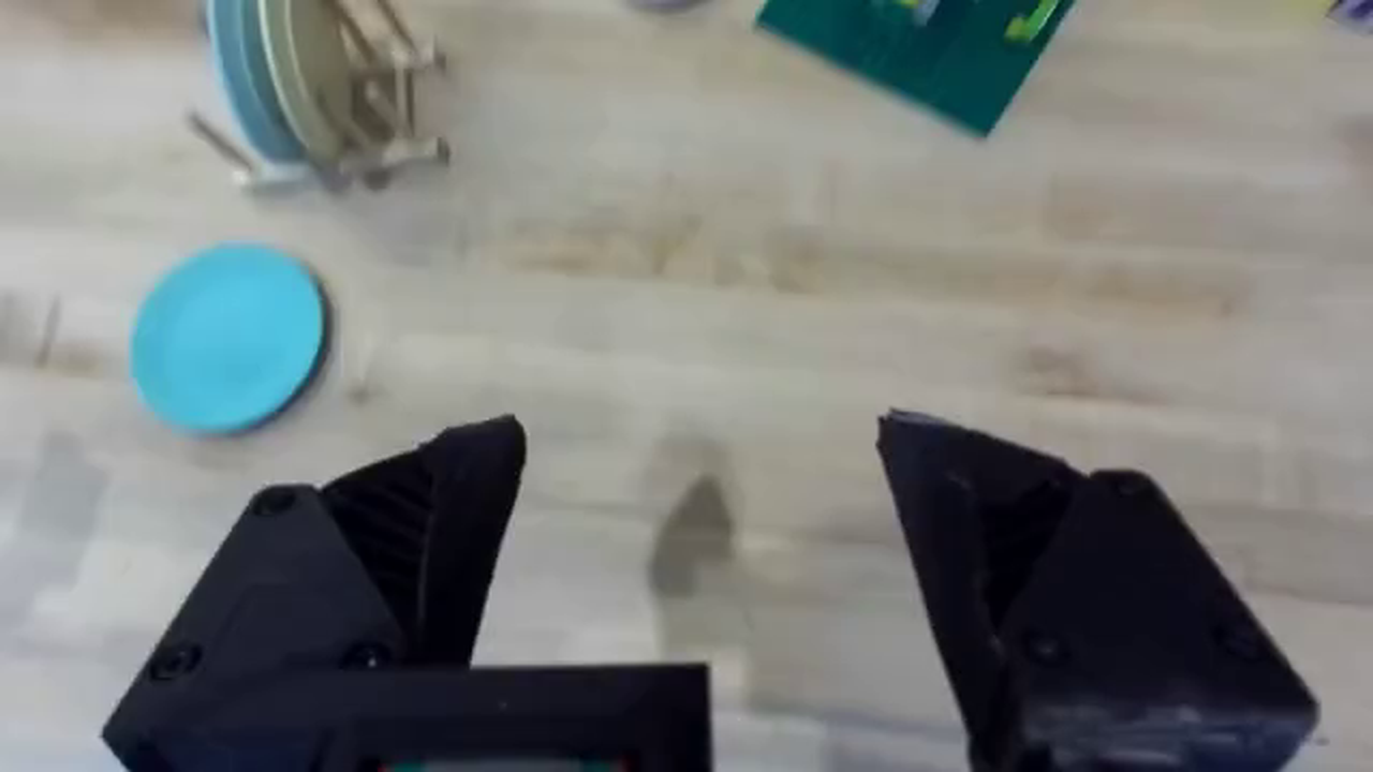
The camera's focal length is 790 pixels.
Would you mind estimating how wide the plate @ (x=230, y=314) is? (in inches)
4.6 inches
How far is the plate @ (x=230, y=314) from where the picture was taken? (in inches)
18.2 inches
